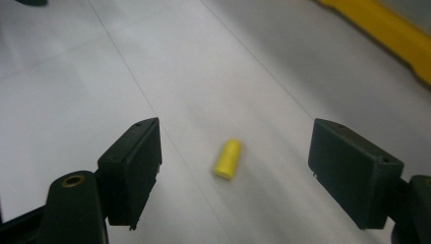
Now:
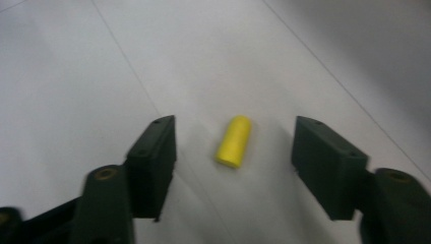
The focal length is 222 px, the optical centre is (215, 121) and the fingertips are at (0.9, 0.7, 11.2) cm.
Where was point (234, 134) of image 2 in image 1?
[228, 152]
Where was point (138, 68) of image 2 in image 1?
[154, 103]
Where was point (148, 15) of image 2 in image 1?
[162, 63]
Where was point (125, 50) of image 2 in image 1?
[144, 89]
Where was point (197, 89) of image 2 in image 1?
[199, 119]
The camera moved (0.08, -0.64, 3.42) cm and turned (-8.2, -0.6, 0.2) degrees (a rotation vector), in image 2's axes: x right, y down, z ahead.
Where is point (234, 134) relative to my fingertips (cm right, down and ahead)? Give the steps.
In image 1: (228, 152)
Lens distortion: small
With the camera's turn undone = (228, 152) rotated by (8.2, 0.6, -0.2) degrees = (230, 120)
Parallax in y = 120 - 134 = -14 px
Pixels from centre = 120 - 121 = -1 px
Depth = (focal length × move down - pixels from centre × move ahead) / parallax = (222 × (-0.64) - (-1) × 3.42) / (-14) = (-142.08 - (-3.42)) / (-14) = -138.66 / (-14) = 9.9 cm
Right of the camera = (x - centre x) × depth / focal length = (234 - 215) × 9.9 / 222 = 0.8 cm
Down from the camera = (y - centre y) × depth / focal length = (134 - 121) × 9.9 / 222 = 0.6 cm
Offset = (right, down, depth) - fingertips = (0.8, 0.6, 9.9) - (0.9, 0.7, 11.2) = (-0.1, -0.1, -1.3) cm
If I closed now, would that point be between the fingertips? yes
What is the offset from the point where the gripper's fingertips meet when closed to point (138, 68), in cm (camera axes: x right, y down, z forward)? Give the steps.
In image 1: (154, 103)
Lens distortion: small
With the camera's turn undone = (154, 103) rotated by (8.2, 0.6, -0.2) degrees = (155, 71)
Parallax in x = 155 - 138 = 17 px
Pixels from centre = 155 - 215 = -60 px
Depth = (focal length × move right - pixels from centre × move ahead) / parallax = (222 × 0.08 - (-60) × 3.42) / 17 = (17.76 - (-205.2)) / 17 = 222.96 / 17 = 13.1 cm
Right of the camera = (x - centre x) × depth / focal length = (138 - 215) × 13.1 / 222 = -4.5 cm
Down from the camera = (y - centre y) × depth / focal length = (68 - 121) × 13.1 / 222 = -3.1 cm
Offset = (right, down, depth) - fingertips = (-4.5, -3.1, 13.1) - (0.9, 0.7, 11.2) = (-5.4, -3.8, 1.9) cm
If I closed now, would that point be between the fingertips? no
